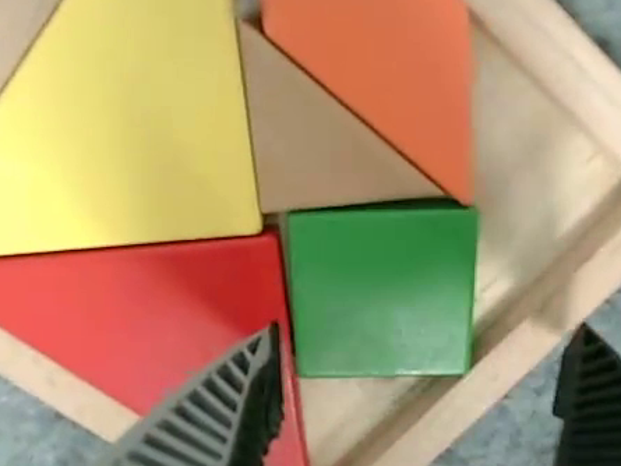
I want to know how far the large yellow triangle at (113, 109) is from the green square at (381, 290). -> ~5.9cm
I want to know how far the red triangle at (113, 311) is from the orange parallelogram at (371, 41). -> ~7.2cm
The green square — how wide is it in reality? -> ~3.6cm
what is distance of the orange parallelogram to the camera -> ~10.9cm
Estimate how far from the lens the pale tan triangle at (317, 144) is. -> ~11.5cm
